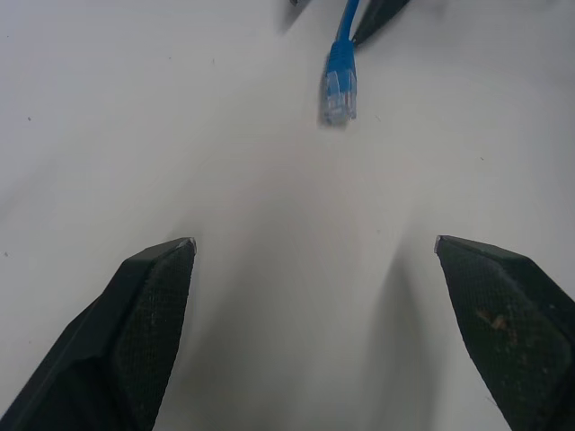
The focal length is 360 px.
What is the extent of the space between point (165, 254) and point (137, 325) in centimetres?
2.1

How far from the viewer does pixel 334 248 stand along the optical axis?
0.415 feet

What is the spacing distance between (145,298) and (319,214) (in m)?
0.08

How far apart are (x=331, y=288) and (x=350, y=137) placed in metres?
0.06

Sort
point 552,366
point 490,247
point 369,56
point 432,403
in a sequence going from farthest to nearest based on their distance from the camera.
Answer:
point 369,56 > point 432,403 > point 490,247 > point 552,366

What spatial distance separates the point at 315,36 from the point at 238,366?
0.15 metres

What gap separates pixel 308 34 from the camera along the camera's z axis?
167mm

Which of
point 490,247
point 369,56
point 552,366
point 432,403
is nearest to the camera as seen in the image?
point 552,366

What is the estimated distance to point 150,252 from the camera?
8.5 cm

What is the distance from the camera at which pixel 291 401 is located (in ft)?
0.34

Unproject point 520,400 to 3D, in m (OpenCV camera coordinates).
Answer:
(0.044, 0.035, 0.066)

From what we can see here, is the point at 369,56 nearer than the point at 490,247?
No

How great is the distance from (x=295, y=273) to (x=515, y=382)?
0.224 ft

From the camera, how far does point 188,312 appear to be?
10.8 cm

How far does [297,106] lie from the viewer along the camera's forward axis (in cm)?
14.9

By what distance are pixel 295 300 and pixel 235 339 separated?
0.02m

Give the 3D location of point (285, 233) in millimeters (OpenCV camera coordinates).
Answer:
(-1, 6, 125)

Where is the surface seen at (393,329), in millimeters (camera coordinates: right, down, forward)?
(35, 38, 117)

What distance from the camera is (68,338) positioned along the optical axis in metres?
0.06

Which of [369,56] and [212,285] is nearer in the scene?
[212,285]

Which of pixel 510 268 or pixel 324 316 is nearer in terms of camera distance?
pixel 510 268

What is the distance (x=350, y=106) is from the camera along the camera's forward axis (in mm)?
146

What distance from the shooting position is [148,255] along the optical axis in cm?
8.2
